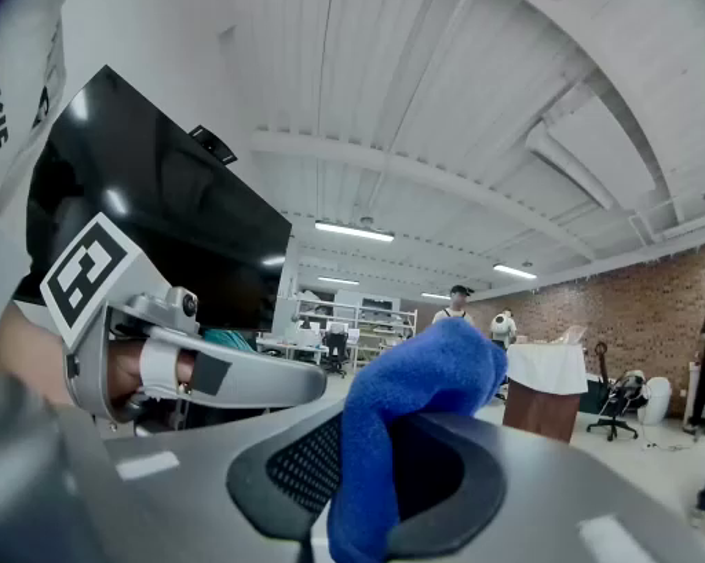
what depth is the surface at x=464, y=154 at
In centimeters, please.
183.1 centimeters.
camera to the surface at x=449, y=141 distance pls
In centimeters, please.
173.0 centimeters.
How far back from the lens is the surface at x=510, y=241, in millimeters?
3124 millimeters.
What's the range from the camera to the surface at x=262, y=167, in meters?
2.495 meters.
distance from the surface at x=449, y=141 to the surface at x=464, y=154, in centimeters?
24.4 centimeters.
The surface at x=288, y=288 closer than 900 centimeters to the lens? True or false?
True.
